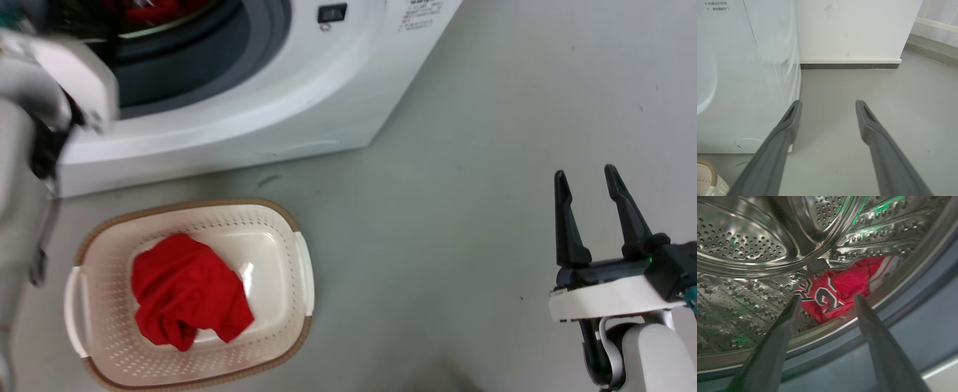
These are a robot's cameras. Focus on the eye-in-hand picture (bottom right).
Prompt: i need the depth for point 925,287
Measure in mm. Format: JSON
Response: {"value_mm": 151}

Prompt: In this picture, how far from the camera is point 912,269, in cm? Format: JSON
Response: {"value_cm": 16.8}

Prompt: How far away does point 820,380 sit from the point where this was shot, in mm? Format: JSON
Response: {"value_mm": 159}

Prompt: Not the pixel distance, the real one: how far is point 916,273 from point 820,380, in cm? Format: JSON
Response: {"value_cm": 17.4}

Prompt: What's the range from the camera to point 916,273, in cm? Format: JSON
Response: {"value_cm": 16.3}

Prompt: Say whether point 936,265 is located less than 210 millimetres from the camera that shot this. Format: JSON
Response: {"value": true}

